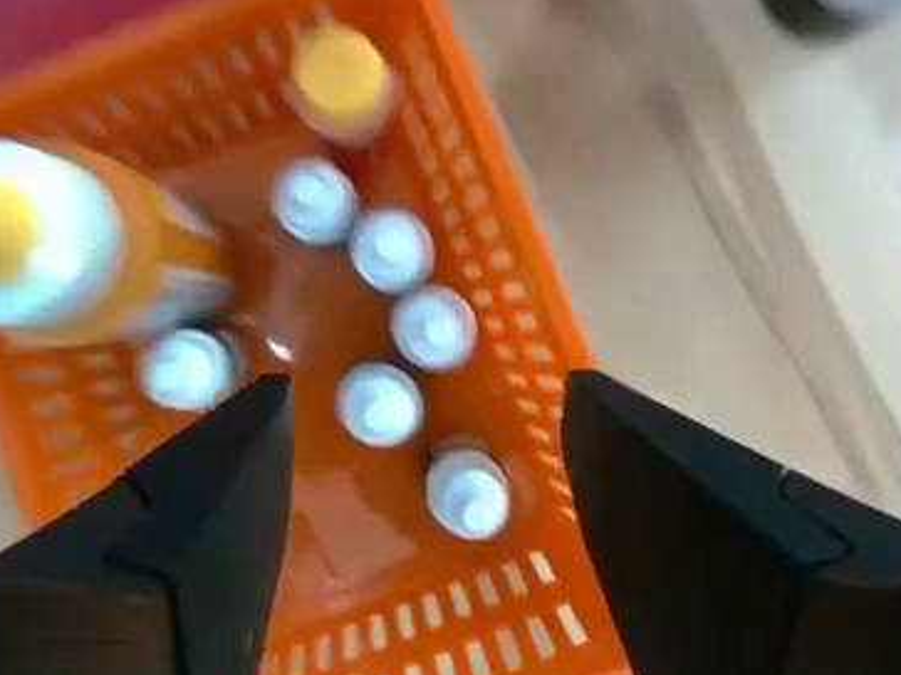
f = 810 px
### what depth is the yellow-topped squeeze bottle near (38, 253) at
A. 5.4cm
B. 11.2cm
B. 11.2cm

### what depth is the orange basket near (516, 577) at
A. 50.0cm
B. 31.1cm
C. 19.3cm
C. 19.3cm

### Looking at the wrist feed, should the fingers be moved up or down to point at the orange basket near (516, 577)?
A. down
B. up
A. down

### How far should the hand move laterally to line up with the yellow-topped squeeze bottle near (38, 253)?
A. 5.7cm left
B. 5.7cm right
A. 5.7cm left

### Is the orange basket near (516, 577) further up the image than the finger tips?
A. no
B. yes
A. no

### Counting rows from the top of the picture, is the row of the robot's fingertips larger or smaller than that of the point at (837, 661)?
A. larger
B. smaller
B. smaller

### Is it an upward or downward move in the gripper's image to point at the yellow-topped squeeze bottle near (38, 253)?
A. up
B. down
A. up

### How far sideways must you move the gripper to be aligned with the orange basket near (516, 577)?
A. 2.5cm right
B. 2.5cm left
A. 2.5cm right

